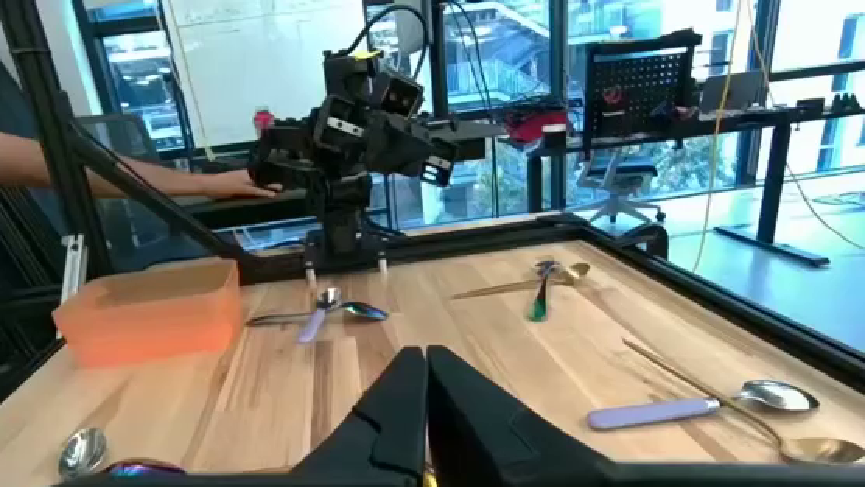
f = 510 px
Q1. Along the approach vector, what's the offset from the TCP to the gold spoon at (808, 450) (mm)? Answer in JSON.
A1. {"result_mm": 169}

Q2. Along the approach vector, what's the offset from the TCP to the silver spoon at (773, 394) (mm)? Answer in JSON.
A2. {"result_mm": 219}

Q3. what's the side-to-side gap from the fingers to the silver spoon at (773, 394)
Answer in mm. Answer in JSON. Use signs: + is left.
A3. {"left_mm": -280}

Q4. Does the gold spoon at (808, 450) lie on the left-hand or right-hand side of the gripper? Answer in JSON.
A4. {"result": "right"}

